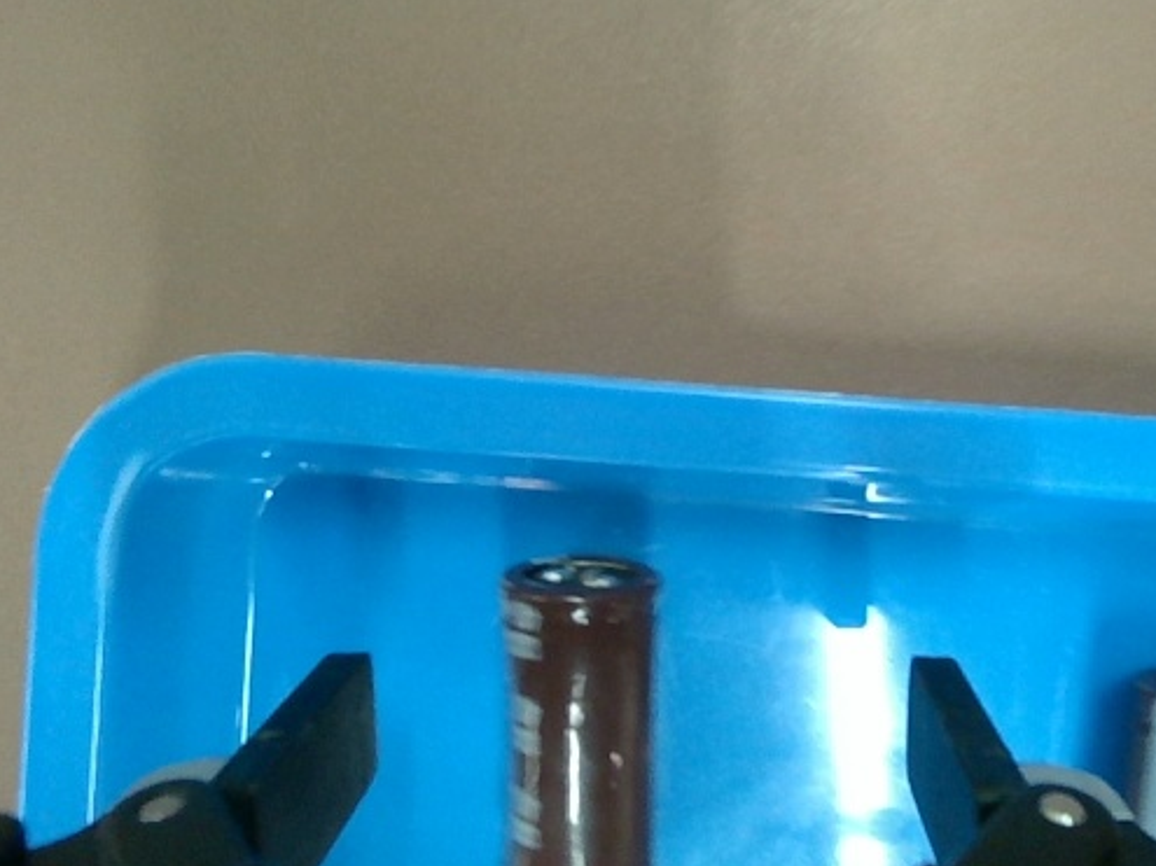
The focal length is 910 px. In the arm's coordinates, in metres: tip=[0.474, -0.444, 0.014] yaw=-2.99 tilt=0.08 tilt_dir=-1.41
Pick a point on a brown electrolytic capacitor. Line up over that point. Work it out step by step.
Brown electrolytic capacitor: at (580, 731)
Where the gripper would land: (642, 706)
Error right in the image ≈ -0.009 m
Error up in the image ≈ 0.003 m
Image right, in the arm's axes = (cos(yaw), sin(yaw)) = (cos(-2.99), sin(-2.99)) = (-0.989, -0.151)
Image up, in the arm's axes = (-sin(yaw), cos(yaw)) = (0.151, -0.989)
Move = error right × image right + error up × image up = -0.009 × (-0.989, -0.151) + 0.003 × (0.151, -0.989) = (0.009, -0.002) m
Target = tip + move = (0.474, -0.444) + (0.009, -0.002) = (0.483, -0.446) m
Length of the move = √(0.009² + (-0.002)²) = 0.009 m
Already lined up (within 0.02 m)? 0.009 < 0.02, so yes
